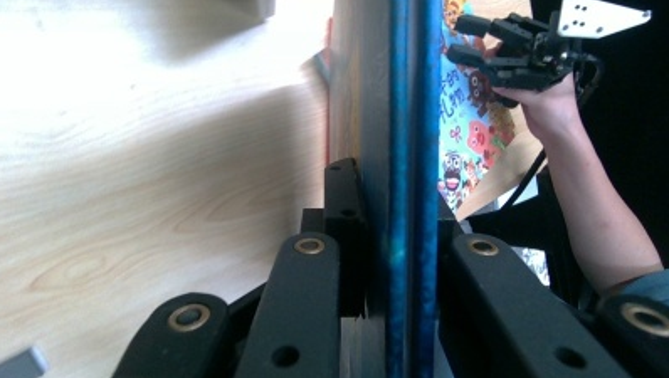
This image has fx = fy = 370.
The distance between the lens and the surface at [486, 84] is 20 inches.
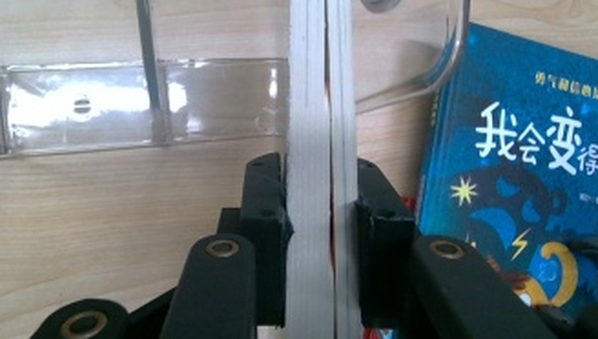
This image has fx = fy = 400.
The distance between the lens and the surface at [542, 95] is 10 inches.
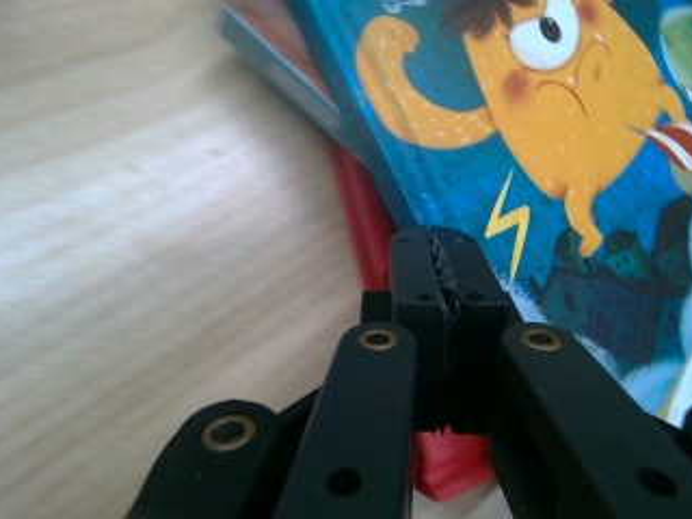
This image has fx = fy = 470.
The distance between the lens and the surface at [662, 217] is 6 inches.
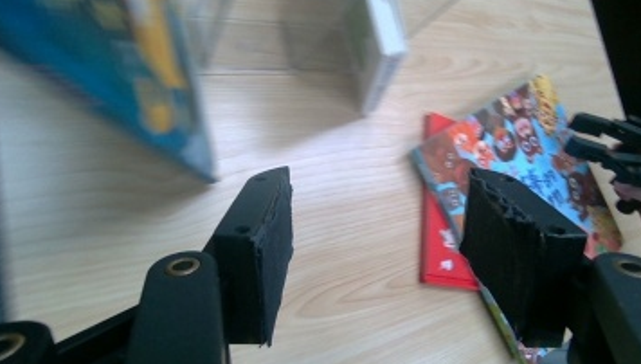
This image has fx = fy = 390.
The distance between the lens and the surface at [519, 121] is 18 inches.
